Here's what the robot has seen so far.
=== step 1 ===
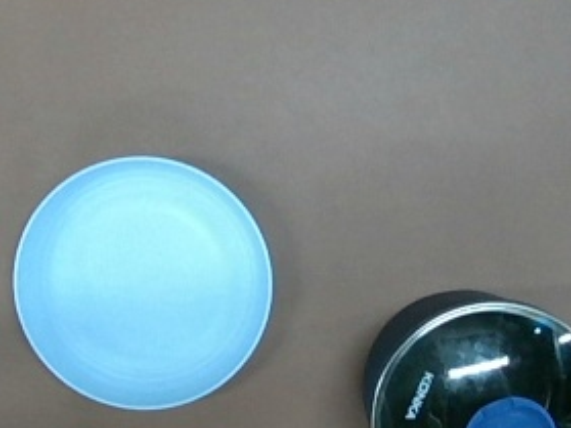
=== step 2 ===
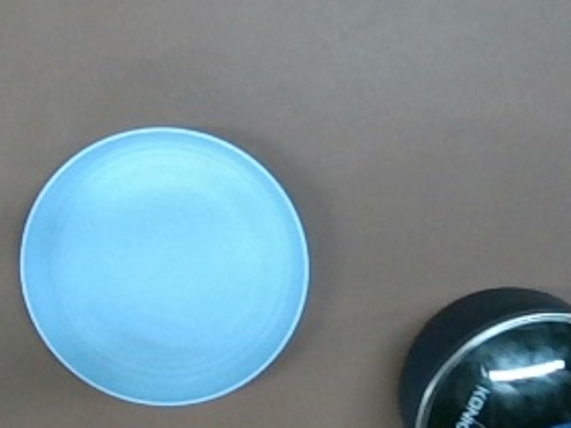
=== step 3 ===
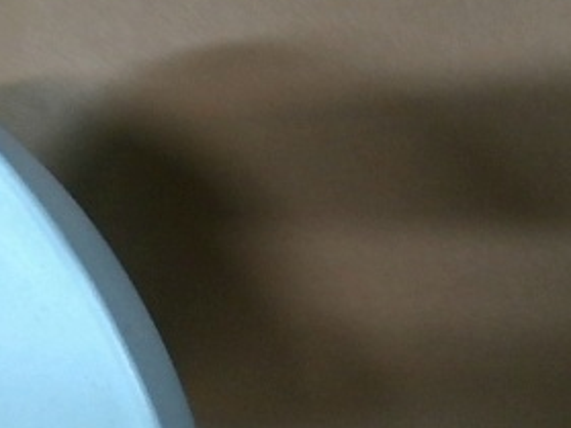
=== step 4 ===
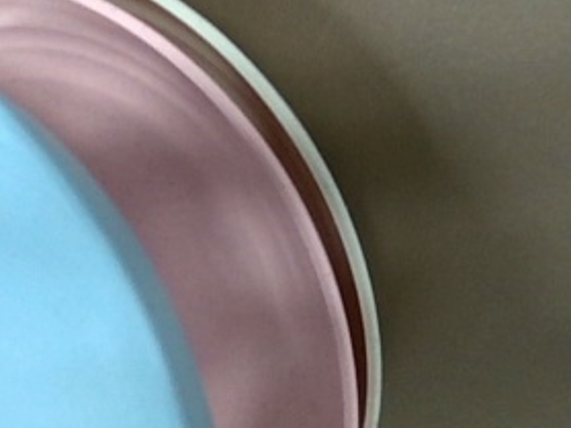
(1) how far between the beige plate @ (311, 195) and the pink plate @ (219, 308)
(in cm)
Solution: Best guess: 3.5 centimeters.
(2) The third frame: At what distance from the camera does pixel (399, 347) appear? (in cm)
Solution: I'd say 18.7 centimeters.
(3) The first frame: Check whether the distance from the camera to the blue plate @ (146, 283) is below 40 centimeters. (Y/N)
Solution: N
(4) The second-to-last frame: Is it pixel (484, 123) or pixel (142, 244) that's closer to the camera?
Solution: Should be pixel (484, 123).
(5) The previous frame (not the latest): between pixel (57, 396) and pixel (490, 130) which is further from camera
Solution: It would be pixel (57, 396).
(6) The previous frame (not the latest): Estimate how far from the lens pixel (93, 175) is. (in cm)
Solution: It's about 23.0 centimeters away.
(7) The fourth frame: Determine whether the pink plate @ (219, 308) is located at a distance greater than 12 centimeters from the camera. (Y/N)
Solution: Y
